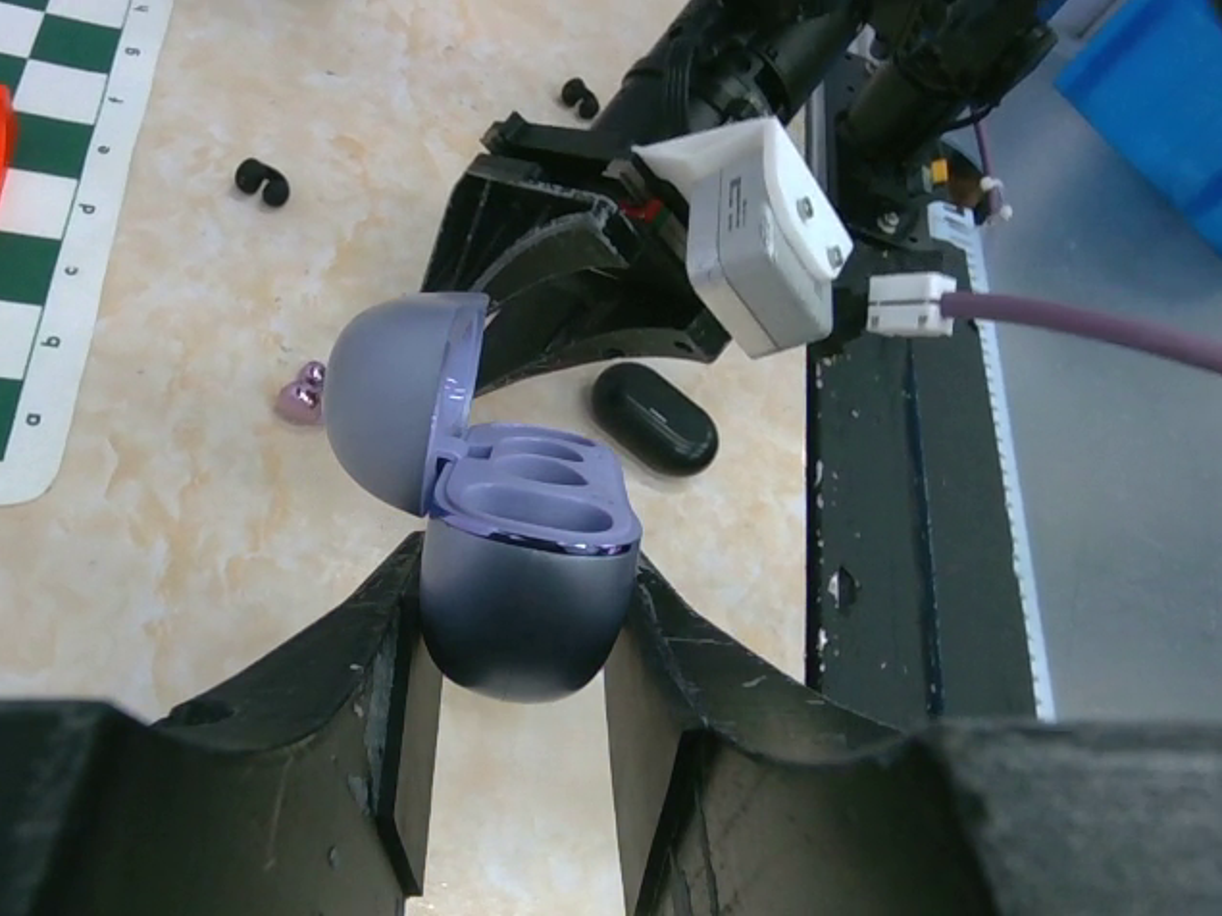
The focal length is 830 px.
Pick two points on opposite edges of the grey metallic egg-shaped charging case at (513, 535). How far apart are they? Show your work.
Real size ≈ 6.2 cm
Edge pixels: (400, 298), (584, 682)
Size in pixels = √((584 − 400)² + (682 − 298)²) = 426 px
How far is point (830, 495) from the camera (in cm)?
42.7
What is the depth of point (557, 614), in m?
0.098
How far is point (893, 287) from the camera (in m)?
0.228
